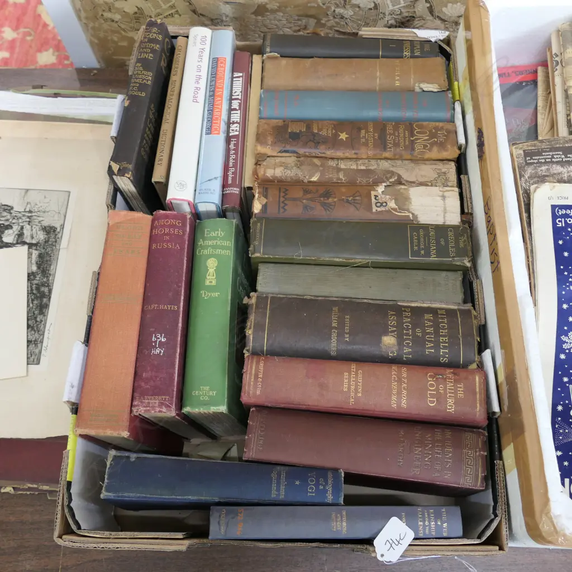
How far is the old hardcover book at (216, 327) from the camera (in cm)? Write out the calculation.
Endpoints: (221, 218), (214, 435)
True size: about 24.6 cm
Size in pixels = sqrt((221 - 214)^2 + (435 - 218)^2) = 217 px
Focal length: about 700 px
Depth = focal length * true size / size in pixels = 700 * 24.6 / 217 = 79.4 cm
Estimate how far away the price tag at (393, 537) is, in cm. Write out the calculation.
Endpoints: (405, 523), (378, 559)
True size: about 4.0 cm
Size in pixels = sqrt((405 - 378)^2 + (559 - 523)^2) = 45 px
Depth = focal length * true size / size in pixels = 700 * 4.0 / 45 = 62.2 cm
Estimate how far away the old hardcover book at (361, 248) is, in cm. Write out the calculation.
Endpoints: (249, 242), (471, 246)
True size: about 25.3 cm
Size in pixels = sqrt((471 - 249)^2 + (246 - 242)^2) = 222 px
Depth = focal length * true size / size in pixels = 700 * 25.3 / 222 = 79.8 cm
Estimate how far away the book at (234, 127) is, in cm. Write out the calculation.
Endpoints: (241, 52), (231, 219)
True size: about 20.8 cm
Size in pixels = sqrt((241 - 231)^2 + (219 - 52)^2) = 167 px
Depth = focal length * true size / size in pixels = 700 * 20.8 / 167 = 87.2 cm
